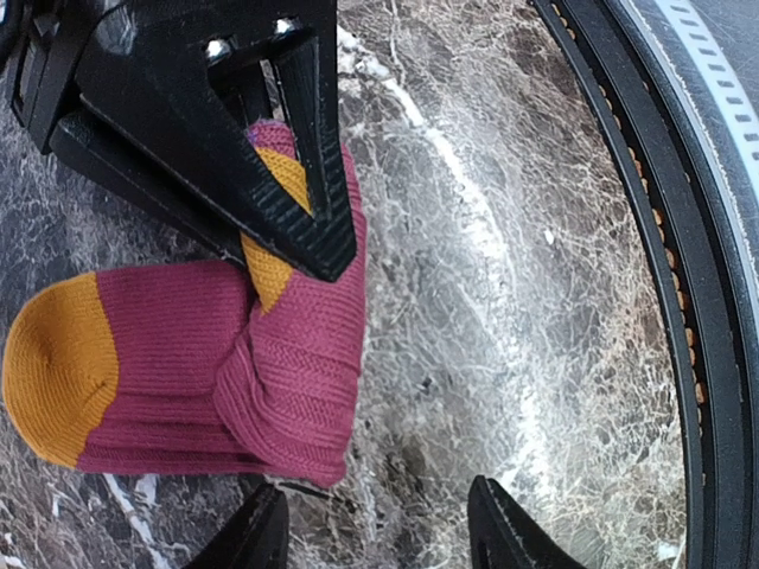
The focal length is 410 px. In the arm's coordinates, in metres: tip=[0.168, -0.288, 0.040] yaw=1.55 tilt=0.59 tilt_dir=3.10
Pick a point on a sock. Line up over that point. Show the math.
Sock: pixel (114, 352)
Where the gripper would land: (377, 470)
Error right in the image ≈ -0.088 m
Error up in the image ≈ 0.037 m
Image right, in the arm's axes = (cos(yaw), sin(yaw)) = (cos(1.55), sin(1.55)) = (0.021, 1.000)
Image up, in the arm's axes = (-sin(yaw), cos(yaw)) = (-1.000, 0.021)
Move = error right · image right + error up · image up = -0.088 · (0.021, 1.000) + 0.037 · (-1.000, 0.021) = (-0.039, -0.087) m
Target = tip + move = (0.168, -0.288) + (-0.039, -0.087) = (0.129, -0.375) m
Length of the move = √((-0.039)² + (-0.087)²) = 0.095 m
Lined up to begin with (within 0.02 m)? 0.095 ≥ 0.02, so no
